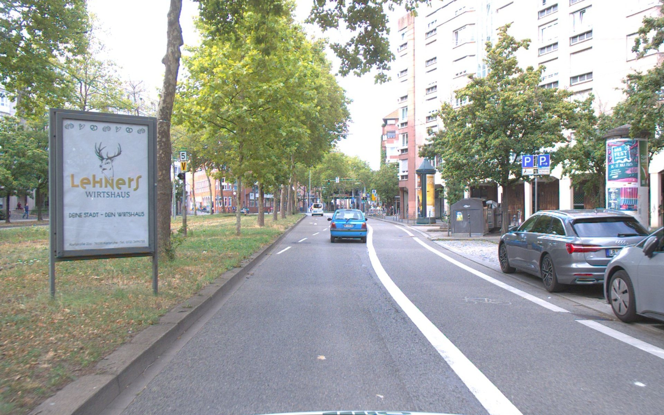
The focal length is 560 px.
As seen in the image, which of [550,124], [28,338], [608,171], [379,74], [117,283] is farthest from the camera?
[550,124]

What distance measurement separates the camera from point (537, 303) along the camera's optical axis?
8.98 metres

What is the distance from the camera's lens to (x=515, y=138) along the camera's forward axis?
2770 cm

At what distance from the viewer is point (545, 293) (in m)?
10.1

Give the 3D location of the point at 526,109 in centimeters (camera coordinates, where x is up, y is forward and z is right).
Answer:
(390, 2412, 818)

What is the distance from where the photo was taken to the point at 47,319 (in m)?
6.49

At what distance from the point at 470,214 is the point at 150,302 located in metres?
20.9

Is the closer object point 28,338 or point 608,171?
point 28,338

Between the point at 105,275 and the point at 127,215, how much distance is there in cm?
272

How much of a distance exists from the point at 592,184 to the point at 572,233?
2491cm

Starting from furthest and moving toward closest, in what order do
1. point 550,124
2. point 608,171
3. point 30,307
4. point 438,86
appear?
point 438,86
point 550,124
point 608,171
point 30,307

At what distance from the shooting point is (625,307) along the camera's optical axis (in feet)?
25.6

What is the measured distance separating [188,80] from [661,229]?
64.8ft

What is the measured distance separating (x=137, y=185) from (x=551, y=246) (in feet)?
24.1

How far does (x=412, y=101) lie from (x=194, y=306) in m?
53.6

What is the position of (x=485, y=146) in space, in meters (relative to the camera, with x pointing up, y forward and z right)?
(2.53, 25.54, 6.75)

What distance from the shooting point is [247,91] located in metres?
21.8

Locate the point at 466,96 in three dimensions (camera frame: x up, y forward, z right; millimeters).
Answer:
(4752, 25902, 5975)

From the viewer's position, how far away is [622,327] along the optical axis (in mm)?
7251

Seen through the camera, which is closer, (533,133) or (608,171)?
(608,171)

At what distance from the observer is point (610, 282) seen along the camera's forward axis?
27.2 feet

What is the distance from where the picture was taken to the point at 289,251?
18988 mm

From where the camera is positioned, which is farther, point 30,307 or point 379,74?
point 379,74
